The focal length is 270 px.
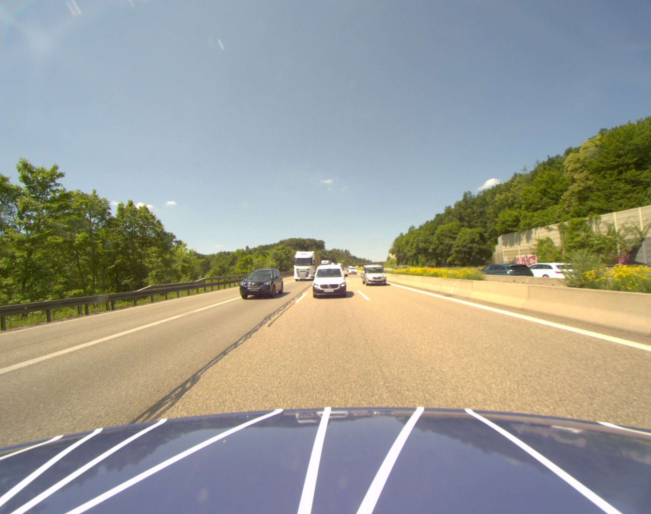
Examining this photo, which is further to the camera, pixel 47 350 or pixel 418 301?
pixel 418 301

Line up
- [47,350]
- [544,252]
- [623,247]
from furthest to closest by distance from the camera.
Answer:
[544,252] > [623,247] > [47,350]

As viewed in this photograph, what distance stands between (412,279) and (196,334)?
17.5 meters

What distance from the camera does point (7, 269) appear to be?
1352 cm

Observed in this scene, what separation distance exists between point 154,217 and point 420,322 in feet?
86.9

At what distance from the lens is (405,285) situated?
22.8 meters

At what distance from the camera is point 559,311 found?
7.42 m

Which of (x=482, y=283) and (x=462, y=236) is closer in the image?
(x=482, y=283)

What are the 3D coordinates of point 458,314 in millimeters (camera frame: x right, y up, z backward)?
(4390, -1927, -8895)

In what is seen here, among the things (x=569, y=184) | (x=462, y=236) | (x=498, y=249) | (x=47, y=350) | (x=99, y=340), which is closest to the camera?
(x=47, y=350)

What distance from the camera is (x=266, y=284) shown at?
585 inches

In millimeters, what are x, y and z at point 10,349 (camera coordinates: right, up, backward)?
(-7565, -2232, -6550)

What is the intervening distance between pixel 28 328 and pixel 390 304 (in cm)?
1329

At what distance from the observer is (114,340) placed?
6.96 m

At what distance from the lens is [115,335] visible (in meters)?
7.68

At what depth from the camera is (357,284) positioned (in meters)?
25.2

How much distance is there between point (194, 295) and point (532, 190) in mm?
43477

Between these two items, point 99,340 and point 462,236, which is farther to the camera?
point 462,236

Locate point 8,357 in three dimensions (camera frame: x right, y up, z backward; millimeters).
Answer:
(-6826, -2173, -5867)

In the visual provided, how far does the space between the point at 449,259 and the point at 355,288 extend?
56.2m

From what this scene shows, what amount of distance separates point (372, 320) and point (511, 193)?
259ft

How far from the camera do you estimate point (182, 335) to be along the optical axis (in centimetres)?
729

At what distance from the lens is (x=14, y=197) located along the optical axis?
1473cm
